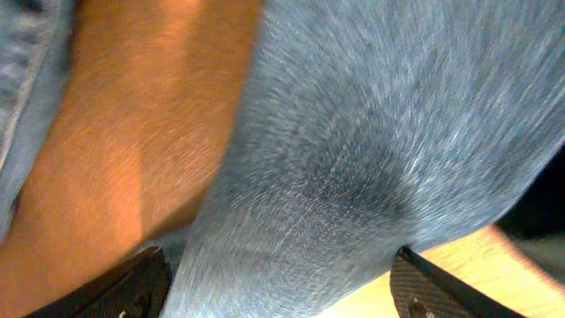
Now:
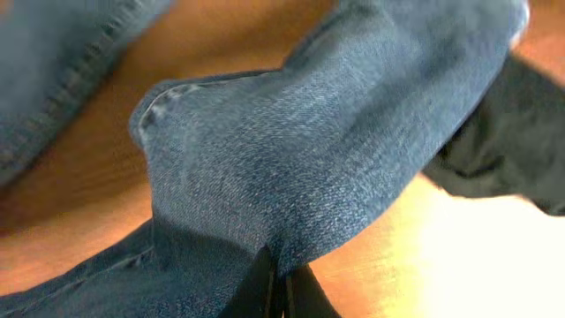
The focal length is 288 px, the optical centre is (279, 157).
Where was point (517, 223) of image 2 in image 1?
out of view
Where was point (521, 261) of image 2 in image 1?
out of view
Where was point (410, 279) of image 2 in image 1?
out of view
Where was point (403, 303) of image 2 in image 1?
out of view
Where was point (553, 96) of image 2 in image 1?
out of view
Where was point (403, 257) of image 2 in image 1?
out of view
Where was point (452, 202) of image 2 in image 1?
out of view
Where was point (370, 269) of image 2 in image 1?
out of view
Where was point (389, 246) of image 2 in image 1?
out of view
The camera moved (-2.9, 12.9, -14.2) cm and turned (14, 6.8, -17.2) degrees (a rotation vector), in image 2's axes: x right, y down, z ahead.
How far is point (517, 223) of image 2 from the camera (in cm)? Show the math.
Same point in image 1: out of view, so can't triangulate
Depth: about 26.7 cm
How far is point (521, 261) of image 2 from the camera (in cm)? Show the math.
Same point in image 1: out of view, so can't triangulate
Depth: about 26.9 cm
